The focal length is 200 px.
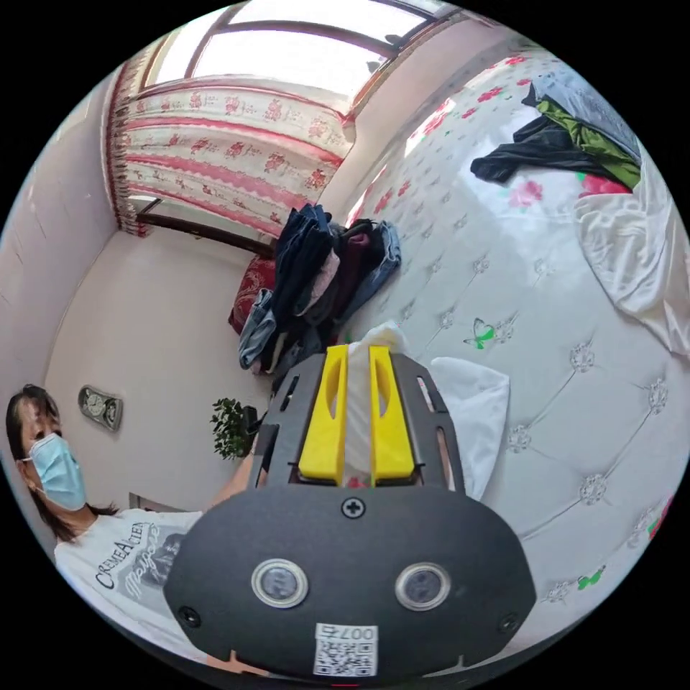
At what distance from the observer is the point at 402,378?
3.57 inches

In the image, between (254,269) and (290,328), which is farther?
(254,269)

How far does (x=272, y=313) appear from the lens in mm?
768

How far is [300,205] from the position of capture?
1403 mm

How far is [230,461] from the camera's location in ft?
4.371

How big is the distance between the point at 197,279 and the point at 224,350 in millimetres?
889

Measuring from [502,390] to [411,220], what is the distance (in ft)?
1.900

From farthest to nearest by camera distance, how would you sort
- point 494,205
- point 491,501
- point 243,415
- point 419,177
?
point 243,415 → point 419,177 → point 494,205 → point 491,501

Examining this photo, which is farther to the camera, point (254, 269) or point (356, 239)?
point (254, 269)

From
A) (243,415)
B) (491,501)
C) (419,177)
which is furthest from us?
(243,415)

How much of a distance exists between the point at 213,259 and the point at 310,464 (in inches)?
103.04

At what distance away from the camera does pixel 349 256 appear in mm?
575

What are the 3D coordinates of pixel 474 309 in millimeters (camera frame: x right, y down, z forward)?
(210, -71, 291)

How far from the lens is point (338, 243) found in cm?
56.3

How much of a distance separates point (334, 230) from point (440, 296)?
0.427 metres

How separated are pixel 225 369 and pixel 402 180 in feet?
6.038

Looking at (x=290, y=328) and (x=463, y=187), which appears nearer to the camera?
(x=463, y=187)

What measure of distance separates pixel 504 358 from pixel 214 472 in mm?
1876

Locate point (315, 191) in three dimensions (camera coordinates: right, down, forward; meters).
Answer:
(-0.254, -1.298, 1.322)

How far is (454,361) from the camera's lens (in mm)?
274

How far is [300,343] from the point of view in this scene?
2.682 ft

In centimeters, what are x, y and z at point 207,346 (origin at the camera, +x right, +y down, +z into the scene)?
(-126.2, -5.3, 158.3)

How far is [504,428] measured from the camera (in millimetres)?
198
